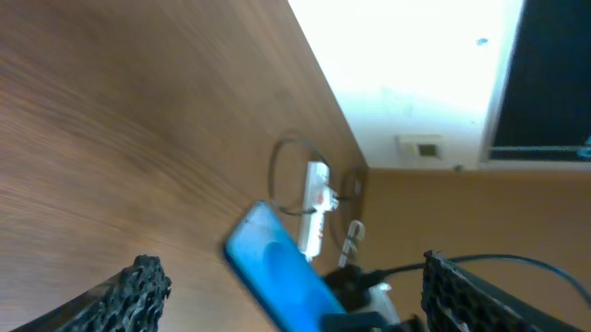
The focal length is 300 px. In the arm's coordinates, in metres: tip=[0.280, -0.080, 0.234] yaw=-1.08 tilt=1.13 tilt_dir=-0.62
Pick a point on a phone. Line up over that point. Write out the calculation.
Phone: at (272, 263)
Going straight down, the gripper lands: left of the picture
Offset right in the picture ≈ 0.088 m
Offset up in the picture ≈ -0.035 m
Picture right, in the arm's axes = (cos(yaw), sin(yaw)) = (cos(-1.08), sin(-1.08)) = (0.471, -0.882)
Picture up, in the arm's axes = (-sin(yaw), cos(yaw)) = (0.882, 0.471)
Move = offset right × picture right + offset up × picture up = 0.088 × (0.471, -0.882) + (-0.035) × (0.882, 0.471) = (0.011, -0.094) m
New position = tip + move = (0.280, -0.080) + (0.011, -0.094) = (0.291, -0.174) m
Distance to move = √(0.011² + (-0.094)²) = 0.095 m
Lined up before moving (within 0.02 m)? 0.095 ≥ 0.02, so no
